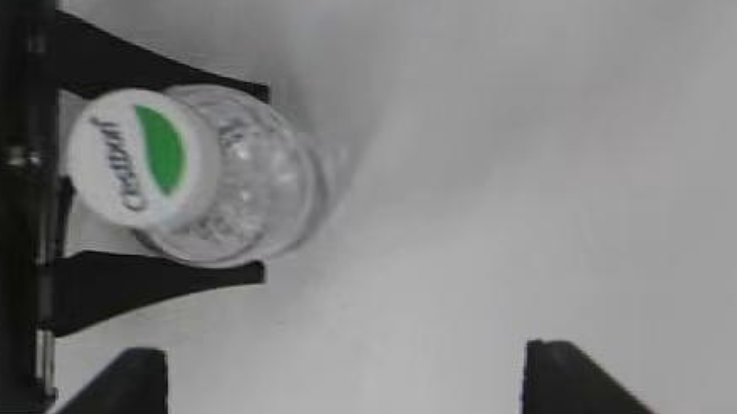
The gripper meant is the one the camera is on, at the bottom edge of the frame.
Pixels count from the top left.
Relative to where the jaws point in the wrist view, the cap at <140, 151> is 1.4 cm up.
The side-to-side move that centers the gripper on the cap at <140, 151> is 4.5 cm left.
